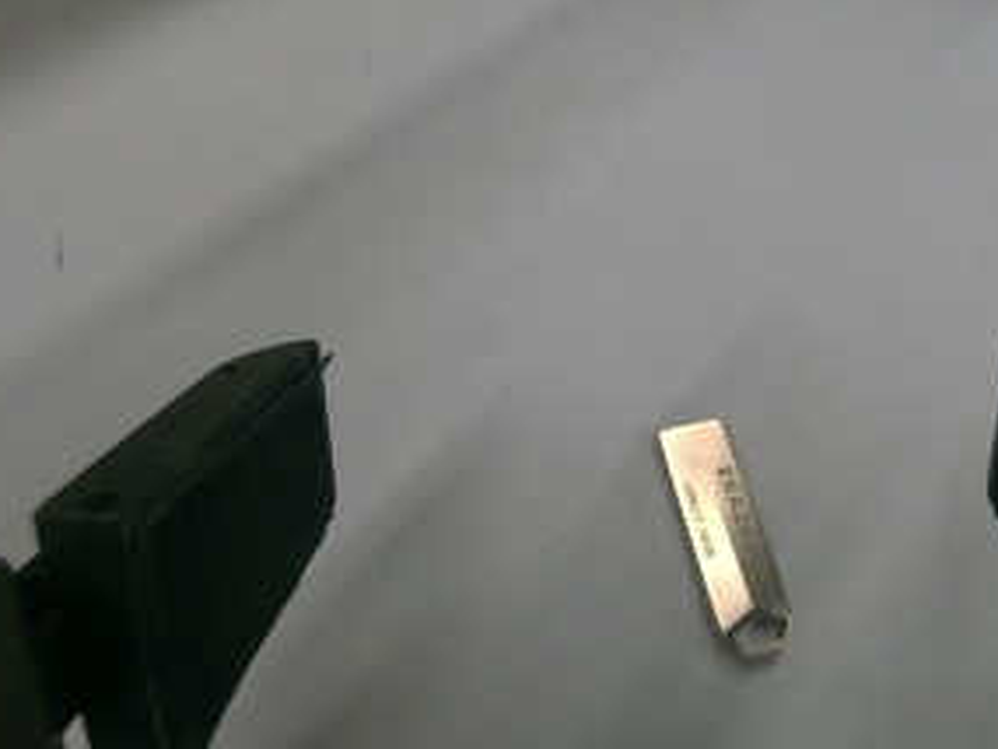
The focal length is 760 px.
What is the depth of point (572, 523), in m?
0.125
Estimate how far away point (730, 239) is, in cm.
15.8
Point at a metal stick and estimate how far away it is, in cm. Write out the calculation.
Position in the image: (730, 537)
Edges: (691, 424), (764, 654)
Apparent span = sqrt((764 - 691)^2 + (654 - 424)^2) = 241 px
Physical span: about 3.8 cm
Distance from the camera = focal length * physical span / apparent span = 760 * 3.8 / 241 = 12.0 cm
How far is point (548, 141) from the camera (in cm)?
16.8
